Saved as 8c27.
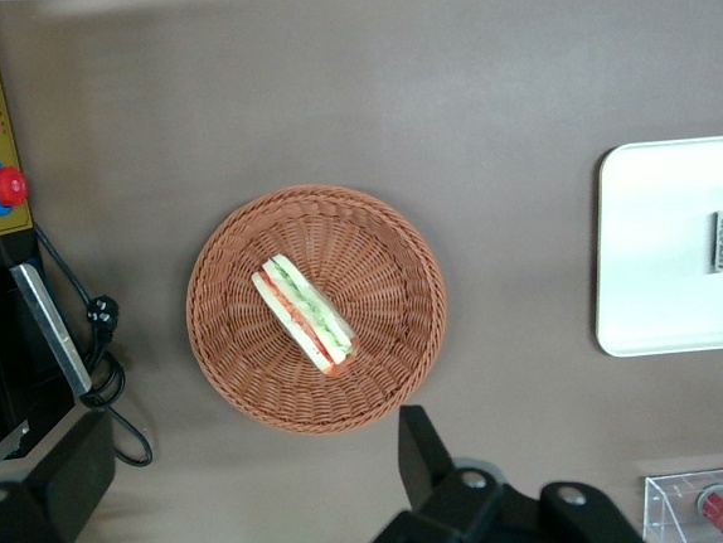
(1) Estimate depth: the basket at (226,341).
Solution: 58.8 cm
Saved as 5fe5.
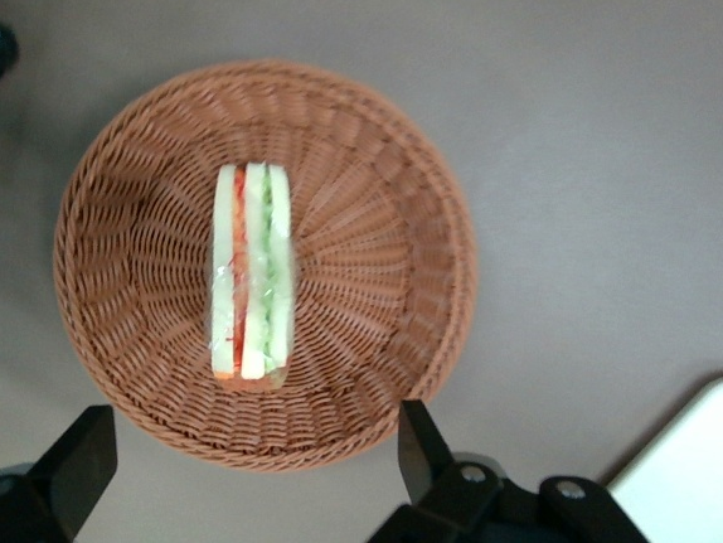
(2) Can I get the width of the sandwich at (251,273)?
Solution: 5.1 cm
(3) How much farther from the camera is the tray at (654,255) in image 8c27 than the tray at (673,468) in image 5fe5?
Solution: 18.2 cm
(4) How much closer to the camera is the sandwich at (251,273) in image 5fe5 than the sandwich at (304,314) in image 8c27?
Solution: 21.5 cm
